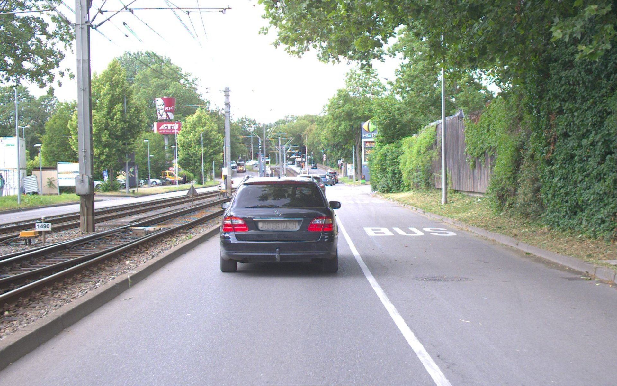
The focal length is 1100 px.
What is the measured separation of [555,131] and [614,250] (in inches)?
228

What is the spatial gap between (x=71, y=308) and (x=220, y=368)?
3.59m

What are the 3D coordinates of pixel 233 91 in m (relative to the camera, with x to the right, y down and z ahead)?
(-5.02, -6.63, 75.74)

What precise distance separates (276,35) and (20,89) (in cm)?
3008

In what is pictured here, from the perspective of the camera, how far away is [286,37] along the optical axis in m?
25.2

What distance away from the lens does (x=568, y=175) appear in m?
22.2

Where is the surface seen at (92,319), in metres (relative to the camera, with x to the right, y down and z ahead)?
(-2.22, 1.34, 11.39)

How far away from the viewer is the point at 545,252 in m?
20.3

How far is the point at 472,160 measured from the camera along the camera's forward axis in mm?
43366

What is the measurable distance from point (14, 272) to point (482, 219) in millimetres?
16585

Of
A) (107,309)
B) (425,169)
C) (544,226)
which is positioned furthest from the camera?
(425,169)

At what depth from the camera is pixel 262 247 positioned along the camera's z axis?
15342 millimetres

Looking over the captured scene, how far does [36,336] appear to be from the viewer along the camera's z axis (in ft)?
31.1

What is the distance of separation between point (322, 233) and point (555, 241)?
7.71 metres

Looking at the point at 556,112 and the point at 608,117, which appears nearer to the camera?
the point at 608,117

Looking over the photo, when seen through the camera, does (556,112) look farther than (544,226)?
No

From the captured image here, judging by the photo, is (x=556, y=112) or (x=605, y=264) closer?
(x=605, y=264)

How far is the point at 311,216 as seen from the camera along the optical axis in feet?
50.4

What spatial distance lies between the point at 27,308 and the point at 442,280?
628 centimetres

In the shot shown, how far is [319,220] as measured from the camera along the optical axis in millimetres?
15388

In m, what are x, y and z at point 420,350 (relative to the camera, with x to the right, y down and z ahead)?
(1.00, 1.40, 9.63)

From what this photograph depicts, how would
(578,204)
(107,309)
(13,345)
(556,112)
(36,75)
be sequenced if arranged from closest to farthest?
(13,345), (107,309), (578,204), (556,112), (36,75)

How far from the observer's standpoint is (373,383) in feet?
26.8
